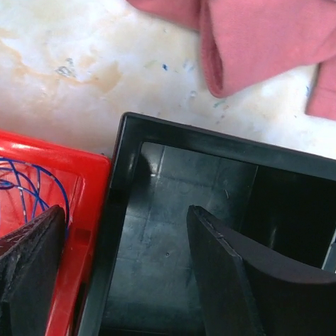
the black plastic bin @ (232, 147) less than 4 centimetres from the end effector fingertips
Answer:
No.
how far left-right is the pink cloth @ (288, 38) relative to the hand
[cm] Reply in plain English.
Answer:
Estimate: 9.0 centimetres to the right.
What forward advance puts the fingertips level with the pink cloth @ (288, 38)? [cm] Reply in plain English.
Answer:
Estimated 8.5 centimetres.
